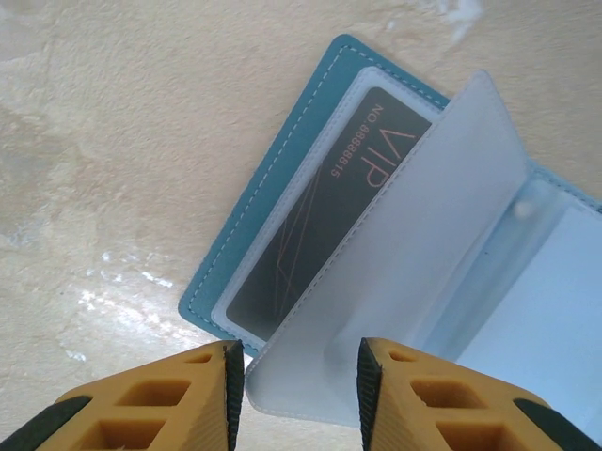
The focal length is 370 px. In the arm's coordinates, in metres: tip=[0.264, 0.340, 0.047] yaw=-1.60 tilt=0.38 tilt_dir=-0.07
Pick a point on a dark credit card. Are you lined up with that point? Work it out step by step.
Dark credit card: pixel (383, 129)
Going straight down, the gripper lands at: (301, 345)
Error right in the picture ~ 0.025 m
Error up in the picture ~ 0.061 m
Picture right, in the arm's axes = (cos(yaw), sin(yaw)) = (cos(-1.60), sin(-1.60)) = (-0.029, -1.000)
Picture up, in the arm's axes = (-sin(yaw), cos(yaw)) = (1.000, -0.029)
Move = error right * picture right + error up * picture up = 0.025 * (-0.029, -1.000) + 0.061 * (1.000, -0.029) = (0.060, -0.027) m
Target = tip + move = (0.264, 0.340) + (0.060, -0.027) = (0.324, 0.313) m
Distance to move = sqrt(0.060**2 + (-0.027)**2) = 0.066 m
Lined up (within 0.02 m)? 0.066 >= 0.02, so no
